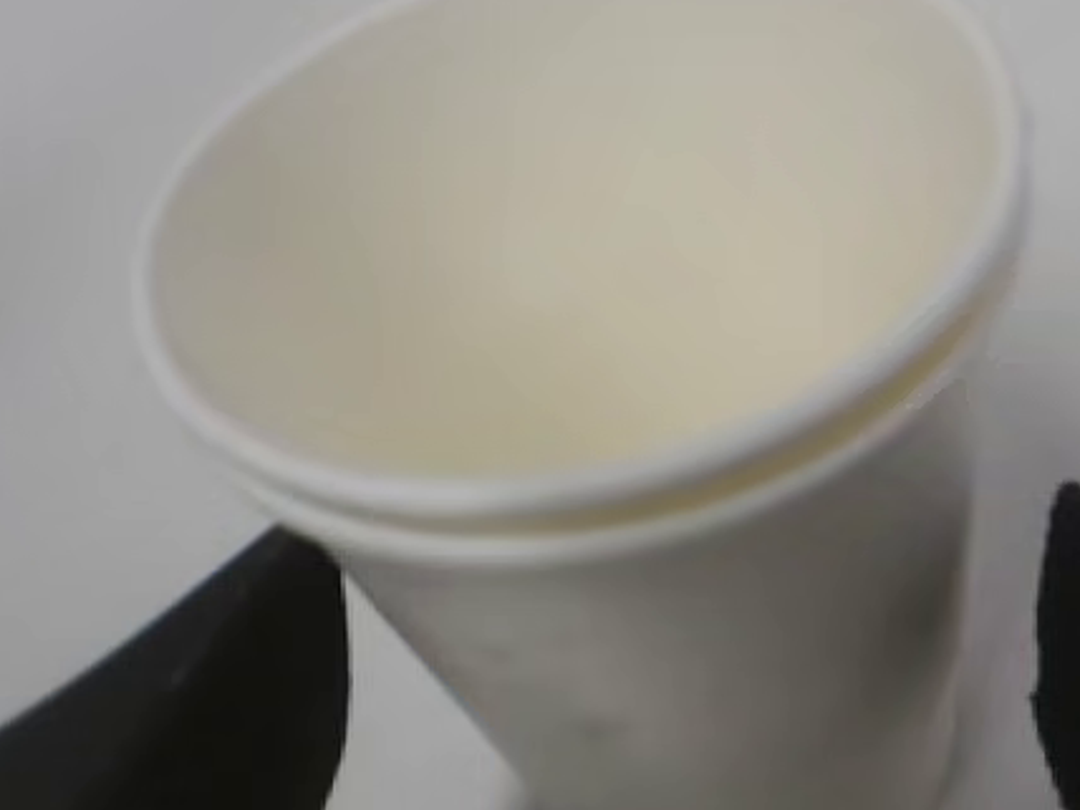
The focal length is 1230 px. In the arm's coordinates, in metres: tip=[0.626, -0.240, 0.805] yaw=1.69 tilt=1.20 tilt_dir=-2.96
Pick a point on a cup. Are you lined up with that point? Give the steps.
Cup: at (649, 397)
Where the gripper would land if lowered straight down: (744, 773)
Error right in the image ≈ -0.004 m
Error up in the image ≈ 0.025 m
Image right, in the arm's axes = (cos(yaw), sin(yaw)) = (cos(1.69), sin(1.69)) = (-0.119, 0.993)
Image up, in the arm's axes = (-sin(yaw), cos(yaw)) = (-0.993, -0.119)
Move = error right × image right + error up × image up = -0.004 × (-0.119, 0.993) + 0.025 × (-0.993, -0.119) = (-0.024, -0.007) m
New position = tip + move = (0.626, -0.240) + (-0.024, -0.007) = (0.602, -0.247) m
Length of the move = √((-0.024)² + (-0.007)²) = 0.025 m
Lined up (within 0.02 m)? 0.025 ≥ 0.02, so no
